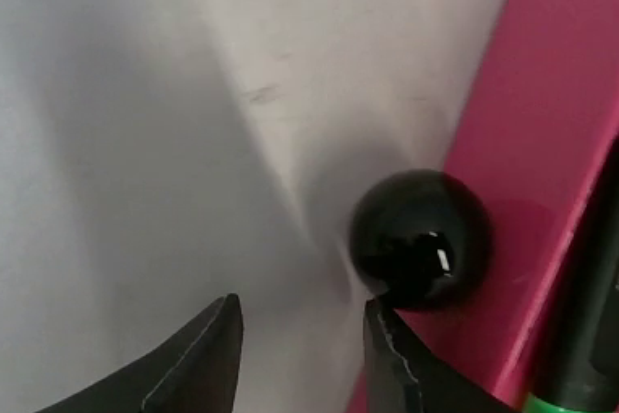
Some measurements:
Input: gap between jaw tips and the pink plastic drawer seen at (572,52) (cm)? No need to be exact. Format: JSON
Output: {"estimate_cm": 8}
